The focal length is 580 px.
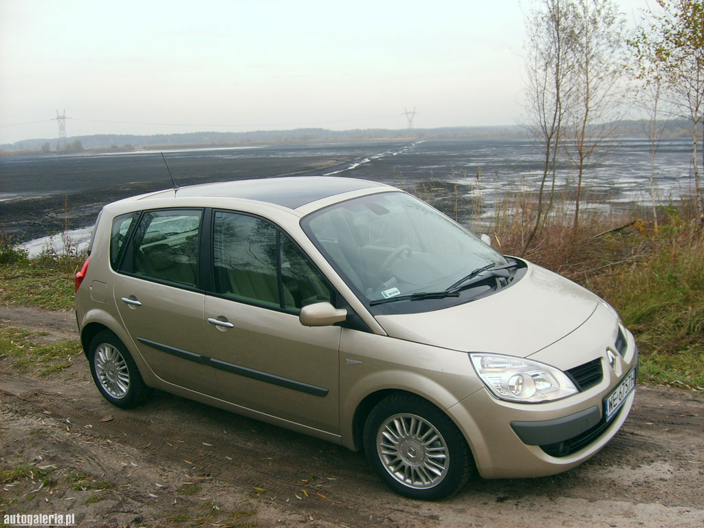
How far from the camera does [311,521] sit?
3.24m

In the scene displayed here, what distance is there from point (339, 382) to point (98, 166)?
56.7 meters

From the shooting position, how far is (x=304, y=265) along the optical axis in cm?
364

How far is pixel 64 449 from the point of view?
14.0 ft

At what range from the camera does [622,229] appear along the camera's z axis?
1032 cm

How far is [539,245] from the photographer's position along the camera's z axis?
9.91 m

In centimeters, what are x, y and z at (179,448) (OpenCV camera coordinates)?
(-125, 133, 421)

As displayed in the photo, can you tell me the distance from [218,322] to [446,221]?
1.96 m

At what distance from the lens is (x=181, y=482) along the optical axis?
148 inches

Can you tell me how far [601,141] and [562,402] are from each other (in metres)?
8.22

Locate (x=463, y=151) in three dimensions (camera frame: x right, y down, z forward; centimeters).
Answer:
(1068, -1074, 5572)

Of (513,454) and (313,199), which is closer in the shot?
(513,454)

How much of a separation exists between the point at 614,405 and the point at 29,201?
27.1 metres

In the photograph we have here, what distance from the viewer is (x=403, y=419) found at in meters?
3.28

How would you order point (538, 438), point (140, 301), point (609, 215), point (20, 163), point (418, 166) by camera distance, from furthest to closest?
point (20, 163)
point (418, 166)
point (609, 215)
point (140, 301)
point (538, 438)

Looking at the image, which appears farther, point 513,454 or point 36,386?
point 36,386

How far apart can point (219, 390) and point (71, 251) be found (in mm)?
7956

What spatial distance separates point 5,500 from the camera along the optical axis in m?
3.65

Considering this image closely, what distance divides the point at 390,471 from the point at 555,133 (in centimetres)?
826

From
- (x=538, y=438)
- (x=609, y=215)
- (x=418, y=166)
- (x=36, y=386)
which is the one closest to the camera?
(x=538, y=438)

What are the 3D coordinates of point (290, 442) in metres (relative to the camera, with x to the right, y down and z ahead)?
(-0.44, 1.29, 4.21)

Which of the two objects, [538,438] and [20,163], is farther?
[20,163]

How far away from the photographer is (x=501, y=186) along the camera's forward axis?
21594mm
